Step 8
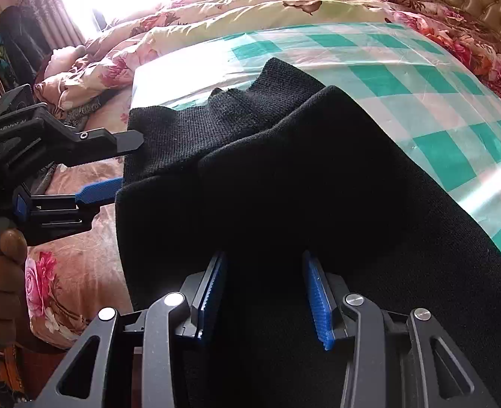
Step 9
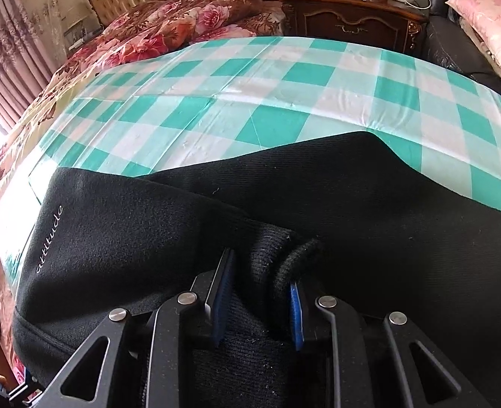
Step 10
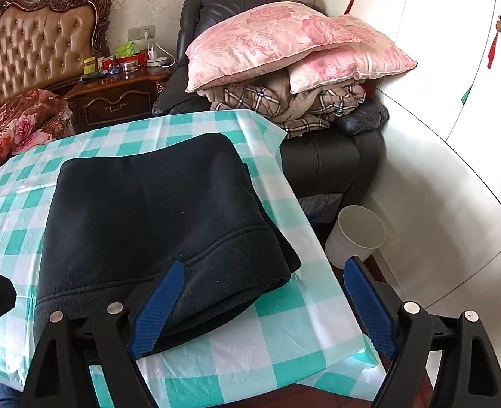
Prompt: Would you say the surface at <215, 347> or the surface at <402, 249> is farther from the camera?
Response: the surface at <402, 249>

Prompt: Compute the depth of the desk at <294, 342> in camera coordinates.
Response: 21.9 cm

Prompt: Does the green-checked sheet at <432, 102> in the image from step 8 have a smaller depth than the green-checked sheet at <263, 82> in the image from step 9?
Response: yes

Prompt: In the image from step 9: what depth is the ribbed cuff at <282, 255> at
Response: 10.3 cm

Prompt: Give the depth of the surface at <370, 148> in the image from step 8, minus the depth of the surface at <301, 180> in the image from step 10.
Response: -66.8 cm

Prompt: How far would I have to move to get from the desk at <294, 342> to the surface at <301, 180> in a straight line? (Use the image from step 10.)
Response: 62.9 cm

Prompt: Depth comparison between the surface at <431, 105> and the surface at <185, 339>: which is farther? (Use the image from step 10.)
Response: the surface at <431, 105>

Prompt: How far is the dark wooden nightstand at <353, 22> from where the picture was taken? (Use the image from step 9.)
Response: 60.4 cm

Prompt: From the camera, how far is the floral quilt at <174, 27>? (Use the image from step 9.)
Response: 63.2 cm

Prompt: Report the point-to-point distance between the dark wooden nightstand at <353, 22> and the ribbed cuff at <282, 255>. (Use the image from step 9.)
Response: 94.1 cm

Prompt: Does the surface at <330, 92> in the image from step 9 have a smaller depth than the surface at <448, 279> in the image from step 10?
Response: yes

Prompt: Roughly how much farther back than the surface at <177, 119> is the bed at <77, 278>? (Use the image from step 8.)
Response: 13.8 cm

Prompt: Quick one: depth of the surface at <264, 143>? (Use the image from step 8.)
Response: 11.3 cm

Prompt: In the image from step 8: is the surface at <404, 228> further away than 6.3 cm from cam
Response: yes

